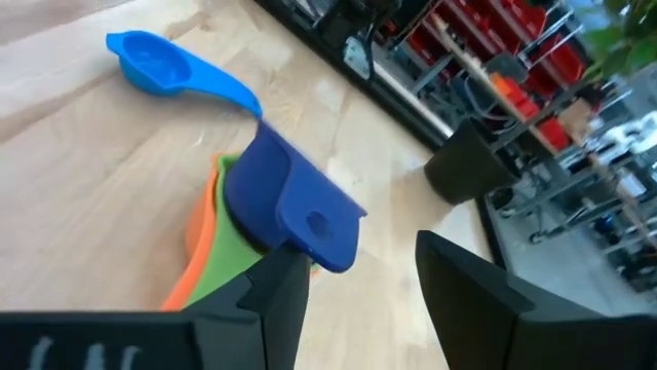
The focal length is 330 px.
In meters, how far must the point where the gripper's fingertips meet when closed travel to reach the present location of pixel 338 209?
0.018

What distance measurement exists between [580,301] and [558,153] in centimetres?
151.9

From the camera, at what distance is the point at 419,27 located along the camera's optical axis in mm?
3321

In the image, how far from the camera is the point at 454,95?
11.167 ft

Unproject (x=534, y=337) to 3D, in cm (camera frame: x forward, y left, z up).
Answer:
(5.3, -3.3, -2.4)

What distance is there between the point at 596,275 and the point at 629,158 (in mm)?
2286

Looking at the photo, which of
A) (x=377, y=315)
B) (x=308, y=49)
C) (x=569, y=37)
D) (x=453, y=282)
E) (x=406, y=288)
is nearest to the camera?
(x=453, y=282)

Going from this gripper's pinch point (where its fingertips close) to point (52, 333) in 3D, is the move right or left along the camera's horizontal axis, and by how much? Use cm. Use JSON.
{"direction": "left", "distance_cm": 4.1}

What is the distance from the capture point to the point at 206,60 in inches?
12.24

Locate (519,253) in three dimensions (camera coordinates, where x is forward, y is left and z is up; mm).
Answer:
(3013, -1727, -598)

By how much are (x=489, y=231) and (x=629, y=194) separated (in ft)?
10.899

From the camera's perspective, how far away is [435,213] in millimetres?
442

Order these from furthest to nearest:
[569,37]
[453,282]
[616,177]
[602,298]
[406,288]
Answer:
[602,298], [569,37], [616,177], [406,288], [453,282]

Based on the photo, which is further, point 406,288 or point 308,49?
point 308,49

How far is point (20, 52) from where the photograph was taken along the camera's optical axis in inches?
7.76

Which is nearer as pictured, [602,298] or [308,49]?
[308,49]

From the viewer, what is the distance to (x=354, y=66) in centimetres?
49.8

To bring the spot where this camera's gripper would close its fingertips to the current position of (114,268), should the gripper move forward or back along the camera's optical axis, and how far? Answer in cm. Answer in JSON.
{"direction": "forward", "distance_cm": 5.6}

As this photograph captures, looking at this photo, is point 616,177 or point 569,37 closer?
point 616,177

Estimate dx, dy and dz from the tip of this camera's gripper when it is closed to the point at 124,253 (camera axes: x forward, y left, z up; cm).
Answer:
(6.3, 11.8, -1.6)

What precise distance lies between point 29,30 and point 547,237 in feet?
13.406

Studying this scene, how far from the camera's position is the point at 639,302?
483.7 centimetres

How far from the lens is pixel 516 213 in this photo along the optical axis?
333.0 centimetres

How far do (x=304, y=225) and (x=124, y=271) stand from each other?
120 mm

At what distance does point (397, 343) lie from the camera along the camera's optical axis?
0.860 feet

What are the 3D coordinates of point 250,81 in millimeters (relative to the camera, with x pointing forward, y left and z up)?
(336, 80, 107)

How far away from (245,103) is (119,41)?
0.327 ft
